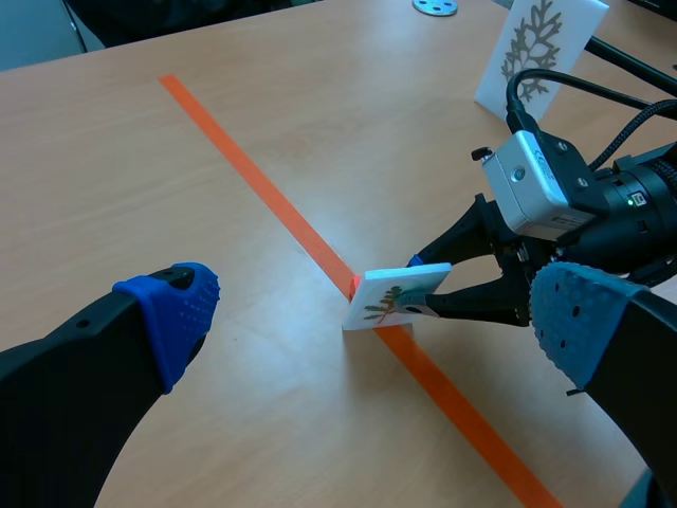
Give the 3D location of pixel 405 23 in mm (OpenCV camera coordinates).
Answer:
(92, -344, 595)

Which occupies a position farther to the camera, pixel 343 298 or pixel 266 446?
pixel 343 298

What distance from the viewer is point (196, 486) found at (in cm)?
24.8

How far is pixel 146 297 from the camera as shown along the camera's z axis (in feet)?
0.286

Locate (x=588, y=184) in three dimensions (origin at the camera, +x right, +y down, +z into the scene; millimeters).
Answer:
(113, -36, 190)

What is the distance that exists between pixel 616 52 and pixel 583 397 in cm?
54.8

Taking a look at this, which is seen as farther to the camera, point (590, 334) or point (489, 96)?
point (489, 96)

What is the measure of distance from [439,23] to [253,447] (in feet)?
2.011

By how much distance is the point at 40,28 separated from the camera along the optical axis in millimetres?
831

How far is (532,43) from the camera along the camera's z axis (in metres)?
0.415

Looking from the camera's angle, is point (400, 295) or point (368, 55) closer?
point (400, 295)

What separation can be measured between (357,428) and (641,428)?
217 mm

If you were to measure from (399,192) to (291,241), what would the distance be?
120 millimetres

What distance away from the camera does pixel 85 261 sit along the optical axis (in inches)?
12.93

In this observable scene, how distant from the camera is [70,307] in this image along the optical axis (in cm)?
30.5

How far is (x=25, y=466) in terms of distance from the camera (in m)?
0.062

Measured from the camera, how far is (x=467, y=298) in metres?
0.250

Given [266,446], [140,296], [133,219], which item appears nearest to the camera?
[140,296]

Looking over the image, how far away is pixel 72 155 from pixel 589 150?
54.4 centimetres

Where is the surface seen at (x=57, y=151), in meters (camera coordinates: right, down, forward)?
(-0.271, -0.105, 0.393)

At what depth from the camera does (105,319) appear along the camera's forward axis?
3.13 inches

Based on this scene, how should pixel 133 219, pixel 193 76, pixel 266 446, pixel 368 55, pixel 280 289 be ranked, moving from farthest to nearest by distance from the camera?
1. pixel 368 55
2. pixel 193 76
3. pixel 133 219
4. pixel 280 289
5. pixel 266 446

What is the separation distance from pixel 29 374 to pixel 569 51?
0.477 meters
